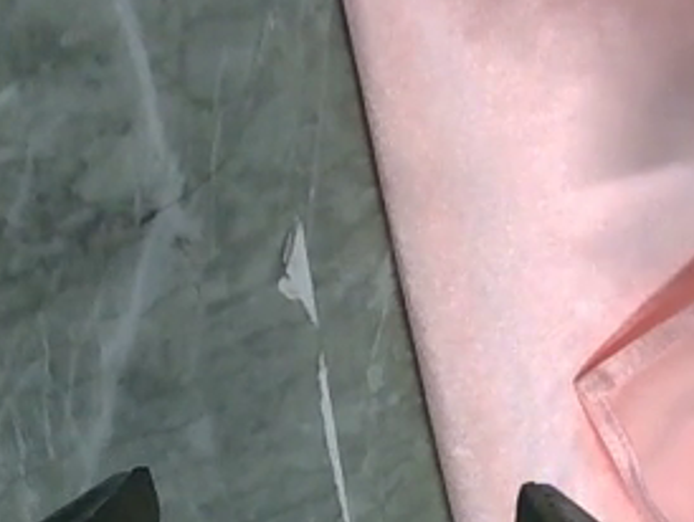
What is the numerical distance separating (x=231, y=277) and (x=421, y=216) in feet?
0.185

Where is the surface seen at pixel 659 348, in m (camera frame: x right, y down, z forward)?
(0.108, 0.030, 0.339)

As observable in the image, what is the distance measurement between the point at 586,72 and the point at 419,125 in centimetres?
6.4

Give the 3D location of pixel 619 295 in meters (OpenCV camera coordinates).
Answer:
(0.090, 0.012, 0.327)

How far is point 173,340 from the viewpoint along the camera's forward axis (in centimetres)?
24.9

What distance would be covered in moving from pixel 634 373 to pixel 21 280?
0.204 m

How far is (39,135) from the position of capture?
0.747 ft

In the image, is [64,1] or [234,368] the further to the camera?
[234,368]

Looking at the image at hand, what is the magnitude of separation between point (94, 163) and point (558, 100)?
0.139 metres

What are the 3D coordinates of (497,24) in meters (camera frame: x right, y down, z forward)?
(0.041, -0.064, 0.278)

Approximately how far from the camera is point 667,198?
0.334 metres

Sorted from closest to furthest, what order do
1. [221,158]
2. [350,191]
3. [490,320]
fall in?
[221,158] → [350,191] → [490,320]

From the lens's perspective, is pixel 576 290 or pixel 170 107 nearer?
pixel 170 107

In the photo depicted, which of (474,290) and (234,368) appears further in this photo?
(474,290)

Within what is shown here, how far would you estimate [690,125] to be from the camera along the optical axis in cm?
33.7

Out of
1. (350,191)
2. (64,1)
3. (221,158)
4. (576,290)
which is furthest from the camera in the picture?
(576,290)

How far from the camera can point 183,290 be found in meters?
0.249

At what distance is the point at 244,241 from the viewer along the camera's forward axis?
0.256 meters

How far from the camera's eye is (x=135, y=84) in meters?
0.238

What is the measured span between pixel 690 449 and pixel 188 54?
0.227m

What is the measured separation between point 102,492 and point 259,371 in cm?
13.2

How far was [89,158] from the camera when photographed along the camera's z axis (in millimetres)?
234

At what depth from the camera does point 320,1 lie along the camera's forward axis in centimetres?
26.1
